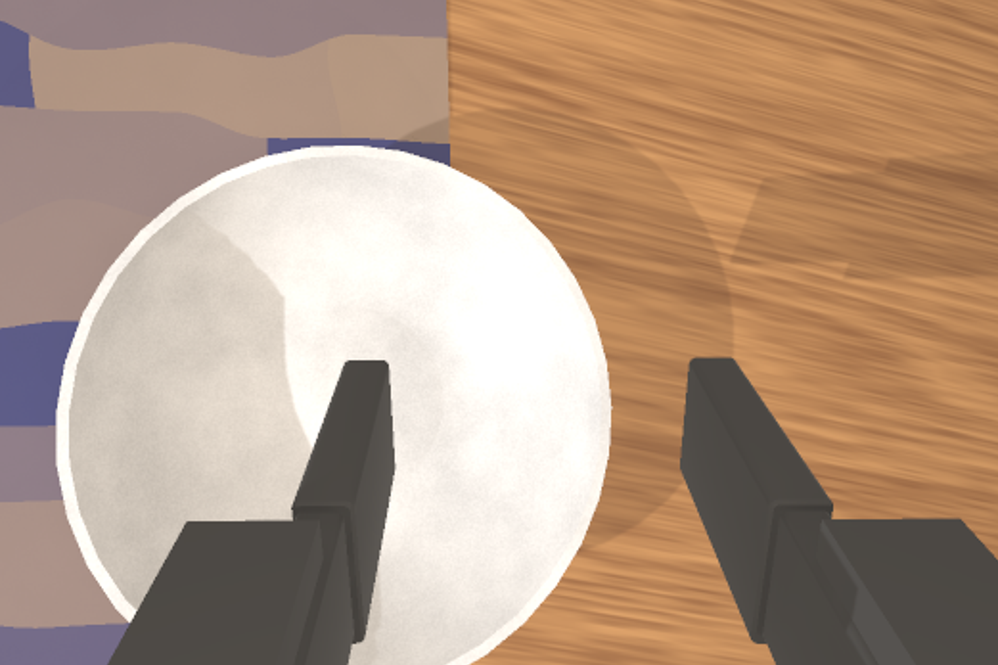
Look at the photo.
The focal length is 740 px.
Lining the jaws up with pixel (x=719, y=572) requires a translation of 73 millimetres right and 114 millimetres down.
Horizontally, the bowl seen at (x=259, y=365) is offset from the gripper to the left.
You point straight at pixel (x=437, y=489) after moving 25 millimetres left and 74 millimetres down.
The sideways correction needed to align the end effector with pixel (x=33, y=386) is 150 millimetres left.
